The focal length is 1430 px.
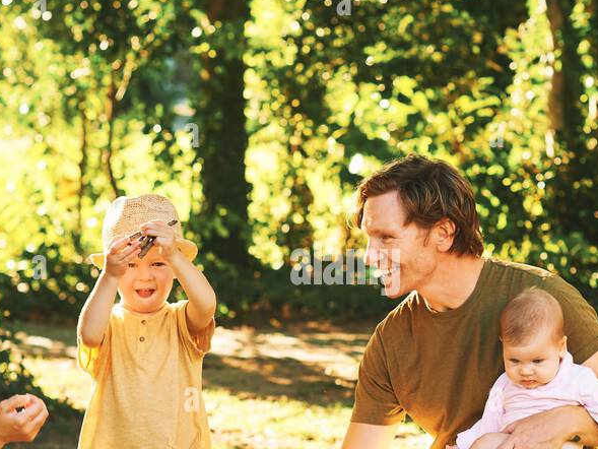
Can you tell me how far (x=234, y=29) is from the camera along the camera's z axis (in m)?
10.1

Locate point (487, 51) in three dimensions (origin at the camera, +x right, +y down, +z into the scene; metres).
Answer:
(1.42, -1.30, 10.78)

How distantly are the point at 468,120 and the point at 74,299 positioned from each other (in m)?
3.03

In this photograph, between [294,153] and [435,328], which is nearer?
[435,328]

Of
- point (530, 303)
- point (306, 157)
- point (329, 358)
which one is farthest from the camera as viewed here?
point (306, 157)

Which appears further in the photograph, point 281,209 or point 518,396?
point 281,209

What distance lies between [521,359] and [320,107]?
669 centimetres

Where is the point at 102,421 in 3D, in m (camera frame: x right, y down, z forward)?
(-0.56, 0.56, 4.05)

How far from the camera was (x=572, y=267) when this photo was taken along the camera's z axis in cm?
972

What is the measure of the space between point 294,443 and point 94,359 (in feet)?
10.2

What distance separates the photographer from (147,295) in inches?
161

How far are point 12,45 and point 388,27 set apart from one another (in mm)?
2805

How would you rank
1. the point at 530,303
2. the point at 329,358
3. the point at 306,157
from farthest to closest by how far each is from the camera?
the point at 306,157 → the point at 329,358 → the point at 530,303

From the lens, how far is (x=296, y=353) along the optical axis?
9104 mm

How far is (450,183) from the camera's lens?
12.9 feet

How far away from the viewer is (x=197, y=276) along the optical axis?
13.1 ft

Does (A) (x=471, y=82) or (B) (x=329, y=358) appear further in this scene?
(A) (x=471, y=82)

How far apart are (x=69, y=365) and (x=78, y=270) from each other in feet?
5.45

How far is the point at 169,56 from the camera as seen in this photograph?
34.0 feet

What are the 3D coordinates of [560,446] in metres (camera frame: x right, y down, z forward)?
(0.72, 0.61, 3.85)

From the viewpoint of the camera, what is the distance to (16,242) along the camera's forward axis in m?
10.5

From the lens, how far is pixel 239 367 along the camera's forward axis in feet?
28.5

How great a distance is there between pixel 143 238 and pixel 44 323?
617cm
